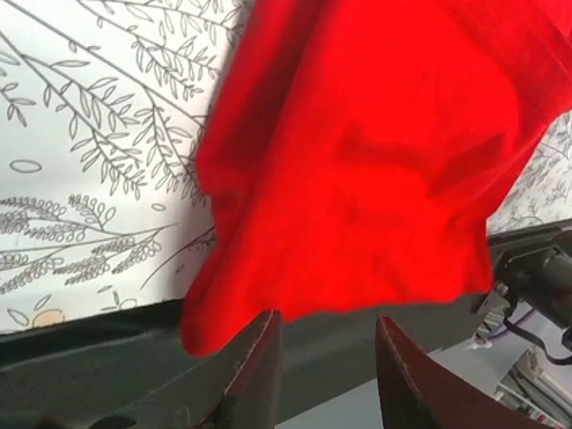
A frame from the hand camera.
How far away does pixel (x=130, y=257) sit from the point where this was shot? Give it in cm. Depth: 19.6cm.
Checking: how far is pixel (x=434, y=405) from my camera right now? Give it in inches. Looks like 3.0in.
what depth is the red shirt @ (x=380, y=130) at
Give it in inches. Maybe 7.6in.
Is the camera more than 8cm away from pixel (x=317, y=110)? Yes.
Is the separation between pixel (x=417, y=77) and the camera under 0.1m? No.
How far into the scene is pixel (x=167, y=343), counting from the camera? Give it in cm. Around 23.7cm.
